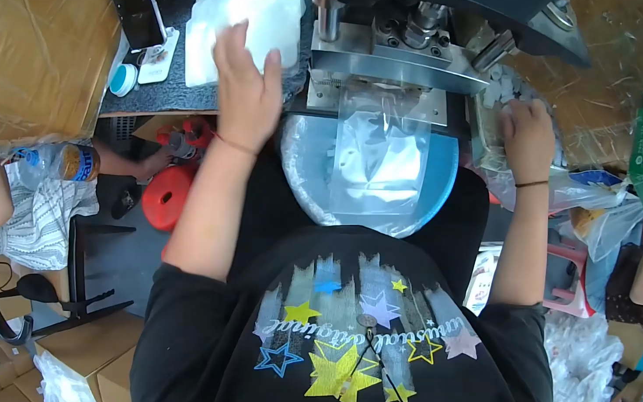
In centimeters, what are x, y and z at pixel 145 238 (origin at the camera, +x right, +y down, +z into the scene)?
(-81.9, 17.8, 106.0)

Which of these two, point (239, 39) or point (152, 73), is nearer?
point (239, 39)

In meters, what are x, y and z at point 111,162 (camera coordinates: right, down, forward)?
(-0.876, -0.157, 0.872)

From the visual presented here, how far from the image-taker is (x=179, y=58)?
14.69 inches

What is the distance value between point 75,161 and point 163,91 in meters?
0.368

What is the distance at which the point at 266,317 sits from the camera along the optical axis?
0.294 m

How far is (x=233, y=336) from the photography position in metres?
0.252

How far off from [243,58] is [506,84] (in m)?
0.423

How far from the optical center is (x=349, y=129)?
334mm

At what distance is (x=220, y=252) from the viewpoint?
349 millimetres

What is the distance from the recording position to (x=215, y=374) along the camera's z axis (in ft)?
0.646

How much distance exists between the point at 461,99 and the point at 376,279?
333 mm

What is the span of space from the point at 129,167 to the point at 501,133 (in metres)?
1.243

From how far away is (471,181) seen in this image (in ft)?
1.854

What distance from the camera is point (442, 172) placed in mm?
545

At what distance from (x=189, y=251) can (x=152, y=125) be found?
75.1 centimetres

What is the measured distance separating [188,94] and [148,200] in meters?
0.736

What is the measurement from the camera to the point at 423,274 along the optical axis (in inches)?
15.78

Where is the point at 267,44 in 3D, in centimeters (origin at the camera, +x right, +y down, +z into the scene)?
(-8.2, -24.1, 36.3)
